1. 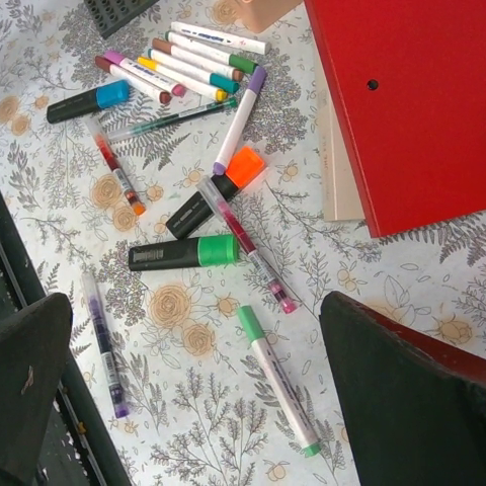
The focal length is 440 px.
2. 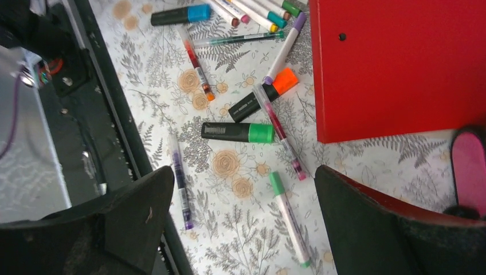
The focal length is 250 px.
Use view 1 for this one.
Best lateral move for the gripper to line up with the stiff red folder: right.
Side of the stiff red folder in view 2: right.
